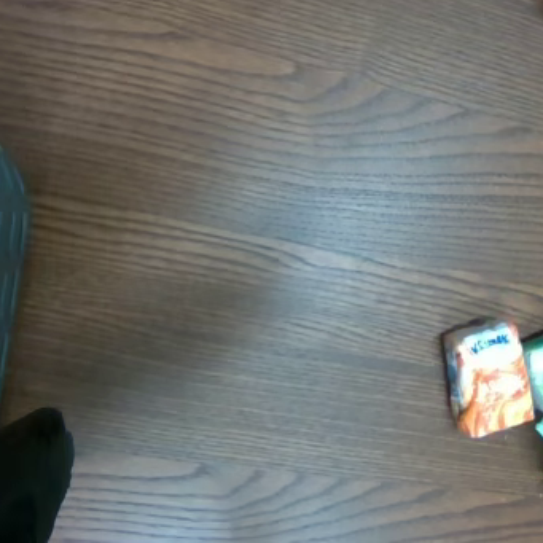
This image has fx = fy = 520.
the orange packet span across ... 5.5 centimetres.
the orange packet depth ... 36.2 centimetres.
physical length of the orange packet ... 7.7 centimetres.
